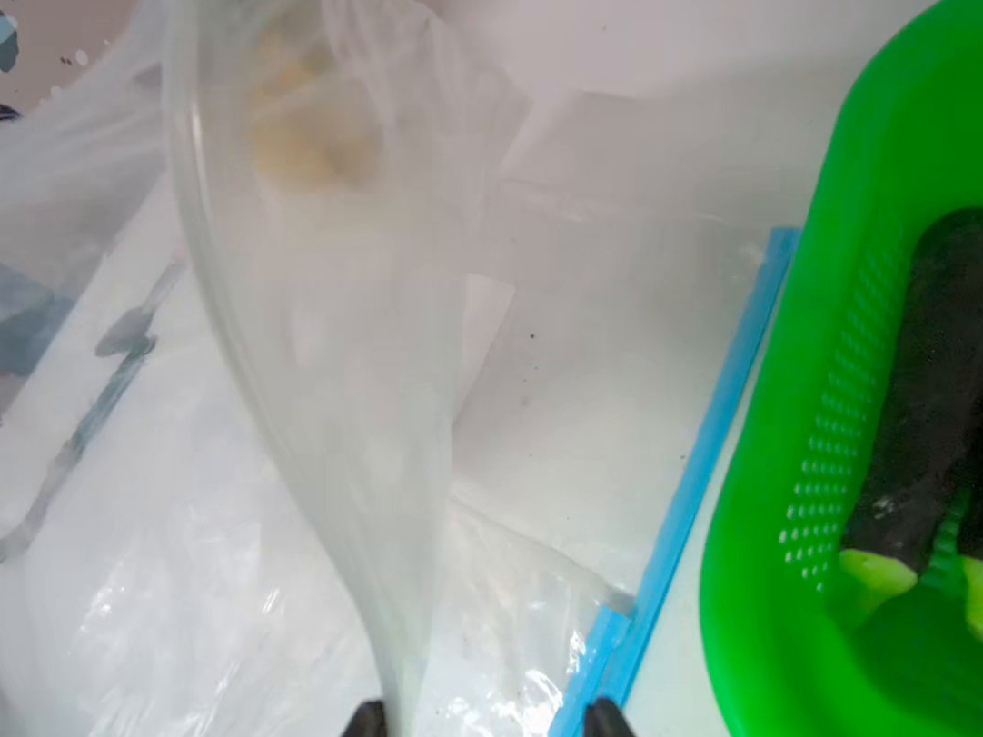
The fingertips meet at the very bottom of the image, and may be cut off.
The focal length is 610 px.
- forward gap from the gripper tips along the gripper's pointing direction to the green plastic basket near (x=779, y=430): 0.10 metres
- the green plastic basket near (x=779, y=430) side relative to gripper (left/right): right
